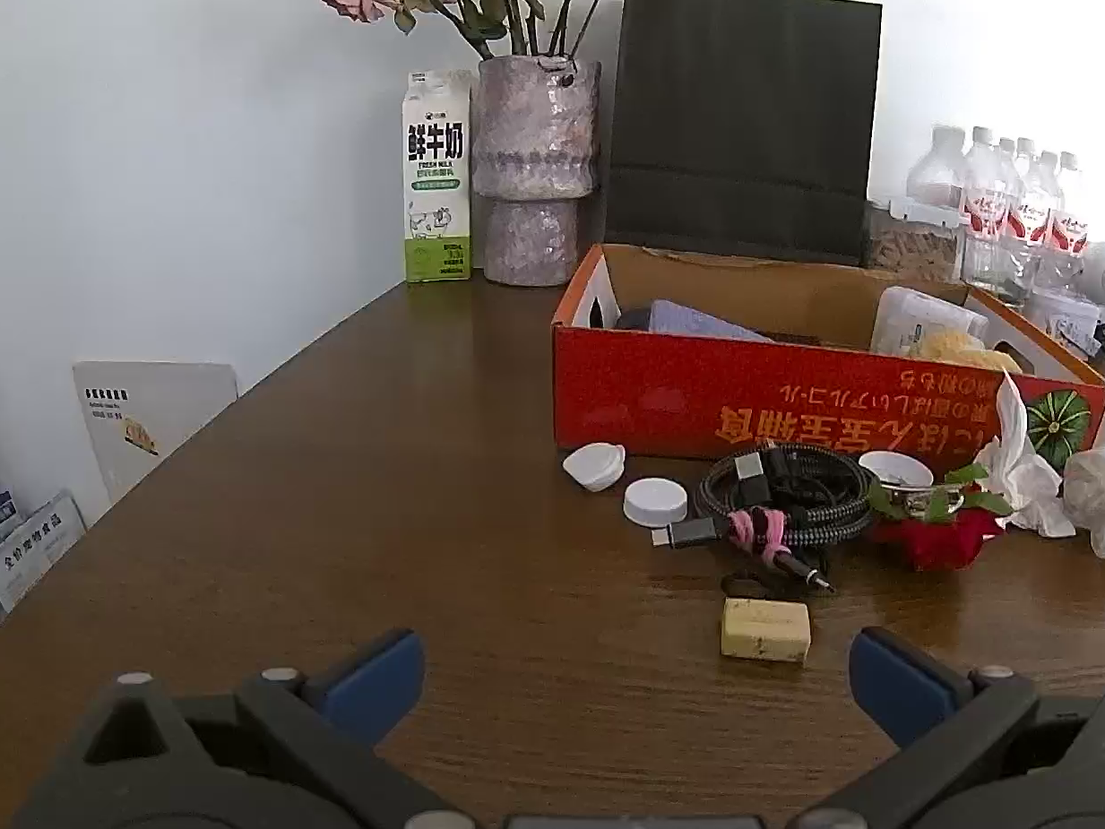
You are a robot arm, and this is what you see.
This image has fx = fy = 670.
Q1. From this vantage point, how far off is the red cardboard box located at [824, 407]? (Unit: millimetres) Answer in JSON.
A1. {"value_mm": 340}

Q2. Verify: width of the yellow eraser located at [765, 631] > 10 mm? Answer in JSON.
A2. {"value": true}

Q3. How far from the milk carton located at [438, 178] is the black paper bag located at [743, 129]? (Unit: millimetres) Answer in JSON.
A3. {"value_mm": 316}

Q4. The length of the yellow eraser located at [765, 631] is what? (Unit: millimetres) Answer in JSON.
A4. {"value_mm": 34}

